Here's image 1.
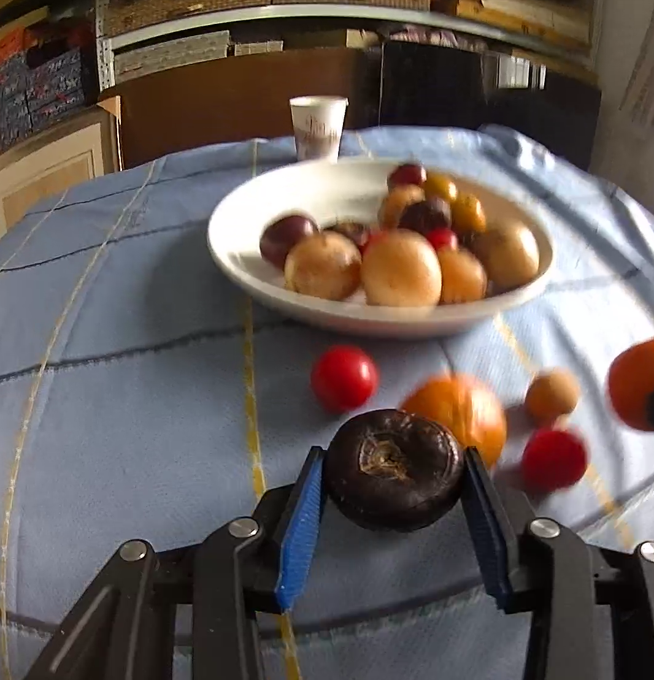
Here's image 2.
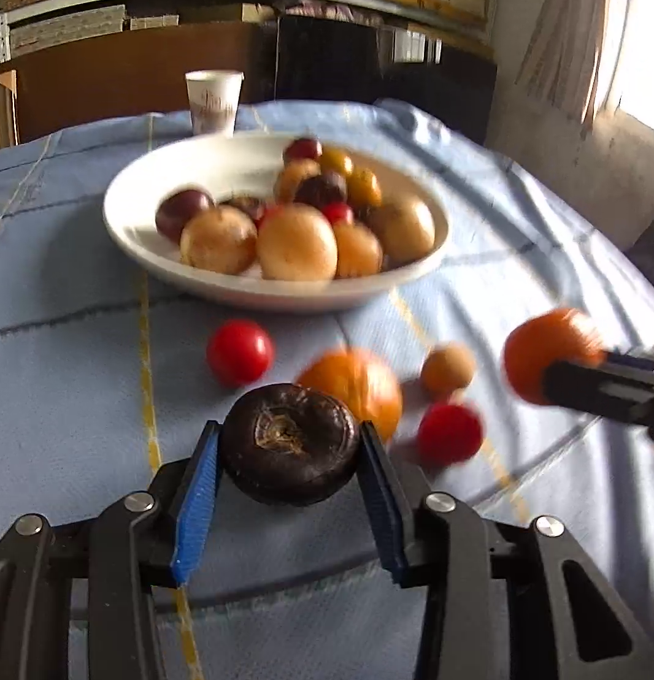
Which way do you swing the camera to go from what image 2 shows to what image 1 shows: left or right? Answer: Left
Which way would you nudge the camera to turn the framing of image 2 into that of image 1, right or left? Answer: Left
